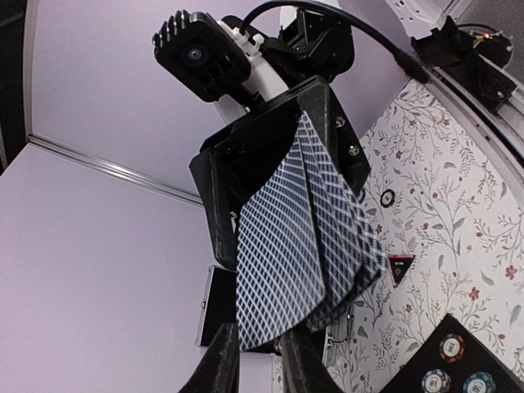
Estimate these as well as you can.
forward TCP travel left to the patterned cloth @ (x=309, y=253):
0.016 metres
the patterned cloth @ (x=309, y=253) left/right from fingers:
right: 0.017 metres
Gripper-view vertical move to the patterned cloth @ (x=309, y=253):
up
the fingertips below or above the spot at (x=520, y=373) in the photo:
above
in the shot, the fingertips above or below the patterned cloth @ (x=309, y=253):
below
